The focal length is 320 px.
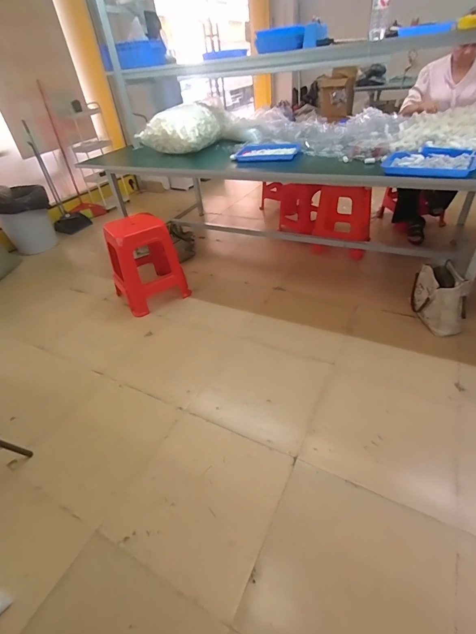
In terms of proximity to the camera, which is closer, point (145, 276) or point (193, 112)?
point (193, 112)

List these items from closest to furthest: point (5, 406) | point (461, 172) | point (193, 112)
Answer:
point (461, 172) → point (5, 406) → point (193, 112)

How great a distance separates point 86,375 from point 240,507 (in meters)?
1.026

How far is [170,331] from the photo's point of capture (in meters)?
1.823

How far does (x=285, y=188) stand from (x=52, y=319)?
1.986 metres

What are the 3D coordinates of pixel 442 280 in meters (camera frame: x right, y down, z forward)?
(1.048, -0.188, 1.663)

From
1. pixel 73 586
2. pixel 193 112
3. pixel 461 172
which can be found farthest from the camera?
pixel 193 112

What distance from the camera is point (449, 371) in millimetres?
1384

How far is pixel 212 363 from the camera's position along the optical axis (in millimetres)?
1550

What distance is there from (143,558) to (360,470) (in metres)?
0.736

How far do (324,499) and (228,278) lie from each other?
4.741 feet

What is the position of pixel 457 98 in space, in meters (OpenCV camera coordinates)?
(1.346, -1.344, 1.994)

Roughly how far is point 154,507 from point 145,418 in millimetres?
364

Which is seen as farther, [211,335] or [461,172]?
[211,335]

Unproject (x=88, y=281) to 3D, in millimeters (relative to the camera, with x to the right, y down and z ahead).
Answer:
(-1101, -265, 2388)

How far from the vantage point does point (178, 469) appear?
46.02 inches

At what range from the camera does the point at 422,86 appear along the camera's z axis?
2.062 m

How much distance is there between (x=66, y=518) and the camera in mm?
1095

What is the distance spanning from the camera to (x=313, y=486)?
1082 millimetres

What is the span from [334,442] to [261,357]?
1.587ft

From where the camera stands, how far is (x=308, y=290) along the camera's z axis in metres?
1.968

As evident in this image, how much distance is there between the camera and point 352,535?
977 mm
